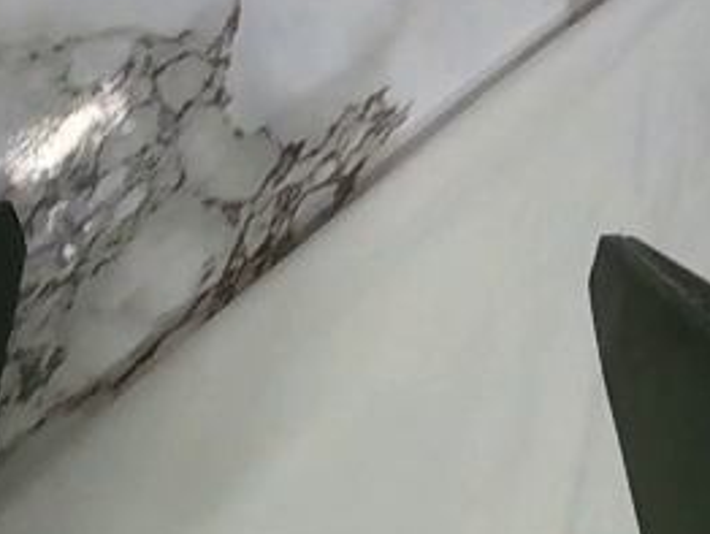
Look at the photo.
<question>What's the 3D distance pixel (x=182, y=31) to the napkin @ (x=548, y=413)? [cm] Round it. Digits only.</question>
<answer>17</answer>
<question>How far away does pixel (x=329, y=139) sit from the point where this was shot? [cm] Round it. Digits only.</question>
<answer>21</answer>
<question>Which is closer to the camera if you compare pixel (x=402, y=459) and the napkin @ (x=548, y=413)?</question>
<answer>pixel (x=402, y=459)</answer>
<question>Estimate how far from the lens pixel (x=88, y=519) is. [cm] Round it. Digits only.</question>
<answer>18</answer>
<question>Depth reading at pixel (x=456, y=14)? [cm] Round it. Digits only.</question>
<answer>24</answer>
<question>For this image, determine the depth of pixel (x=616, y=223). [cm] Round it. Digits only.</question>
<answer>33</answer>
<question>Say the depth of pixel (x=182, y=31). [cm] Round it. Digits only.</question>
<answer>18</answer>
